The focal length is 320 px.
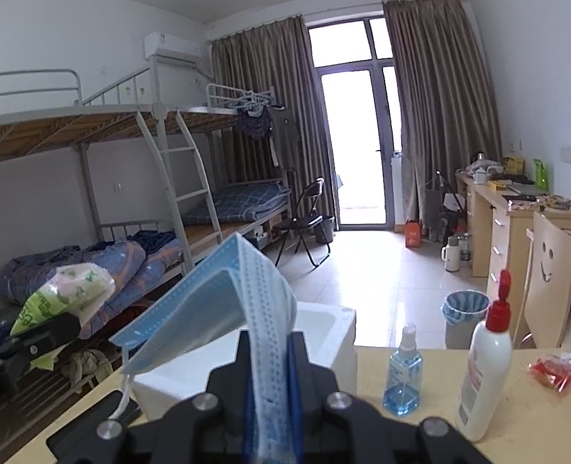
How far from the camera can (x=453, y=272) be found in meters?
2.33

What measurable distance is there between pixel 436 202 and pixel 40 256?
3.37 meters

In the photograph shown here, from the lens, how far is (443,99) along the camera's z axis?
2866 millimetres

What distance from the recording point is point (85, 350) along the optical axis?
1.43 m

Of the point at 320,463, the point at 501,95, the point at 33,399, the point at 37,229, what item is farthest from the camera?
the point at 501,95

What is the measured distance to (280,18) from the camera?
10.843ft

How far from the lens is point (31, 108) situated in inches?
68.49

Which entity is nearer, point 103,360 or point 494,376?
point 494,376

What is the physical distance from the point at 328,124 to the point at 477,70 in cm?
188.6

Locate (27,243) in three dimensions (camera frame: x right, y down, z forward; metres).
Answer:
(-1.876, 0.040, 1.750)

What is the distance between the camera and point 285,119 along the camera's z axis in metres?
3.46

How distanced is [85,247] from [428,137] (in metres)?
3.46

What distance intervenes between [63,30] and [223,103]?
1.74 m

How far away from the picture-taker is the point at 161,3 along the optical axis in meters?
2.77

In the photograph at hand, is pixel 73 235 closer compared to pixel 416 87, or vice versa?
pixel 73 235

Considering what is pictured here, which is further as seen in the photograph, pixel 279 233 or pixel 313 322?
pixel 279 233

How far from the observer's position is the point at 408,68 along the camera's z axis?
2.94 meters

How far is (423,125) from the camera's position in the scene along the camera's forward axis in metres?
3.04

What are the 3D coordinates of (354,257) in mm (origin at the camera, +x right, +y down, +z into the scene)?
(655, 234, 2958)

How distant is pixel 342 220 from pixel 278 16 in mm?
2744

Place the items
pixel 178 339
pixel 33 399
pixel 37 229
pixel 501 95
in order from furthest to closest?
pixel 501 95, pixel 37 229, pixel 33 399, pixel 178 339

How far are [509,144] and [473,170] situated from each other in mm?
659

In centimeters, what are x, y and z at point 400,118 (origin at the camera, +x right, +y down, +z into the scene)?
(126.3, -125.7, 317.6)
